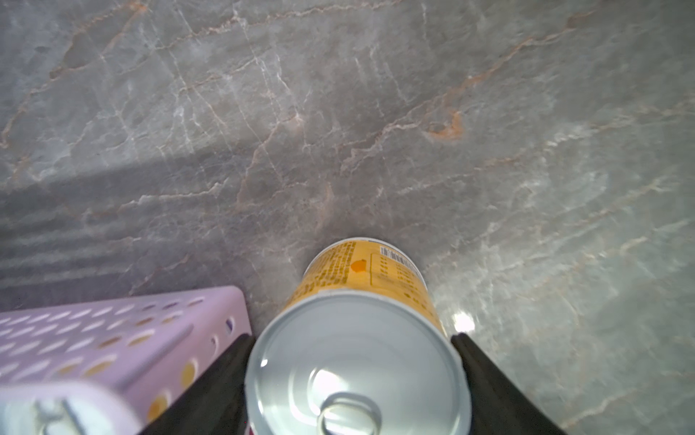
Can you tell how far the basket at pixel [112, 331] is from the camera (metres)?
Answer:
~0.109 m
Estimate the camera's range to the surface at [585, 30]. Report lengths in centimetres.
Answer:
~11.4 cm
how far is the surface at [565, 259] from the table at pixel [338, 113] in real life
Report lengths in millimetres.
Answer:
~142 mm
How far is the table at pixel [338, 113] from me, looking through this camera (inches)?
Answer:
~5.1 in
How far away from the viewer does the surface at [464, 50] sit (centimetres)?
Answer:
~12.0 cm
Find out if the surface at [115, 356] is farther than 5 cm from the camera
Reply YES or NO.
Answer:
YES
